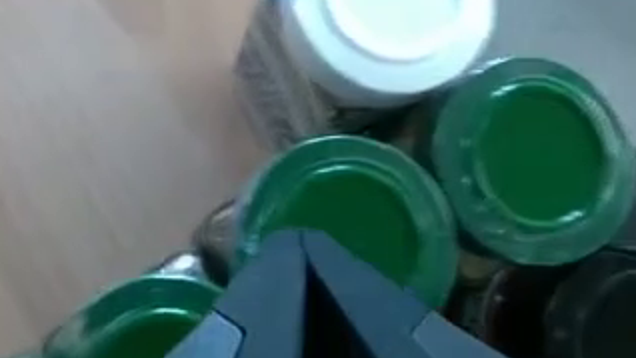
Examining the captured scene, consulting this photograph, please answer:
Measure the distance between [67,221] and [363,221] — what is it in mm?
130

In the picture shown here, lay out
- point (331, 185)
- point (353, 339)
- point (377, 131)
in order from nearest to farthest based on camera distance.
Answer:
point (353, 339), point (331, 185), point (377, 131)

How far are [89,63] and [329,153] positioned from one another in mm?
133

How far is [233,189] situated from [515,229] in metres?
0.117

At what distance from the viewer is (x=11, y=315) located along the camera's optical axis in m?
0.209

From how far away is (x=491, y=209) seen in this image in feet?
0.451

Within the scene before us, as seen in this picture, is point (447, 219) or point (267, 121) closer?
point (447, 219)

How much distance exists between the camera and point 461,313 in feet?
0.543

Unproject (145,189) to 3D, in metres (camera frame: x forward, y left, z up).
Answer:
(0.224, 0.062, -0.004)

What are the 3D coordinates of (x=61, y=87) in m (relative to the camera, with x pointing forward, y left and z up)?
(0.222, 0.093, 0.033)

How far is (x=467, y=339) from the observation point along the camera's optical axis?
0.233 feet

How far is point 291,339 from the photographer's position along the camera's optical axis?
0.069 metres

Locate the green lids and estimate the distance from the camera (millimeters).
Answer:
(349, 215), 129 millimeters

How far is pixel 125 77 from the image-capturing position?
227 millimetres

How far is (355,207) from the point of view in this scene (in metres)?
0.130

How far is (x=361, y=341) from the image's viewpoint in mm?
70

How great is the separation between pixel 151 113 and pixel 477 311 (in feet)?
0.429

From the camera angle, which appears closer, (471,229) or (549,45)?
(471,229)
